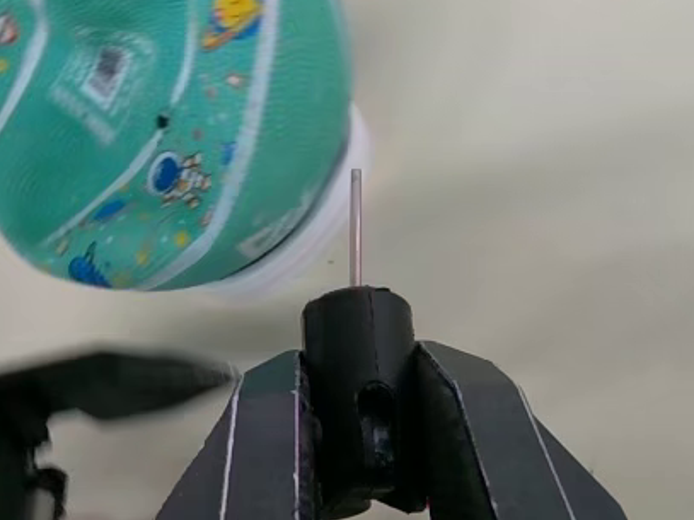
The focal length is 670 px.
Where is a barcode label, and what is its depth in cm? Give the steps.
Position in the image: (106, 77)
Edge pixels: (94, 101), (118, 50)
Apparent size = √((118 − 94)² + (101 − 50)²) = 56 px
True size ≈ 2.0 cm
Distance from the camera = focal length × true size ÷ apparent size = 670 × 2.0 ÷ 56 = 23.9 cm
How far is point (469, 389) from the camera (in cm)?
7.7
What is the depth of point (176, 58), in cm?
21.8
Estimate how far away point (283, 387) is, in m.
0.08
